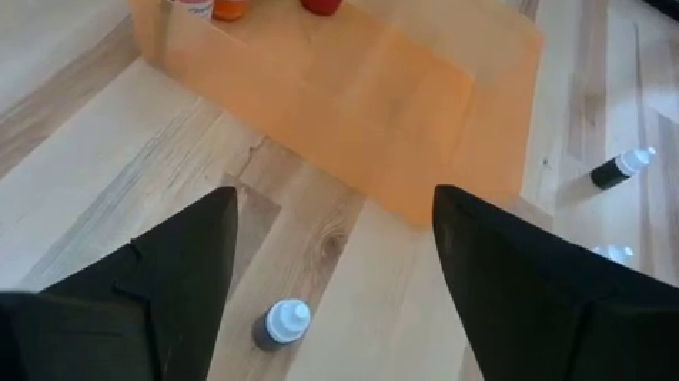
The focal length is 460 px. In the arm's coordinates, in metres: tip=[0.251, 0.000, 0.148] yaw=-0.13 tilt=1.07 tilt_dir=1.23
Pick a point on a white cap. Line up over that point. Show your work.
White cap: pixel (288, 314)
Spot straight below the gripper: (205, 355)
Error right in the picture ≈ 0.026 m
Error up in the picture ≈ 0.010 m
Picture right, in the arm's axes = (cos(yaw), sin(yaw)) = (cos(-0.13), sin(-0.13)) = (0.992, -0.130)
Picture up, in the arm's axes = (-sin(yaw), cos(yaw)) = (0.130, 0.992)
Move = error right × picture right + error up × picture up = 0.026 × (0.992, -0.130) + 0.010 × (0.130, 0.992) = (0.027, 0.007) m
New position = tip + move = (0.251, 0.000) + (0.027, 0.007) = (0.278, 0.007) m
Distance to move = √(0.027² + 0.007²) = 0.028 m
Lined up to begin with (within 0.02 m)? 0.028 ≥ 0.02, so no
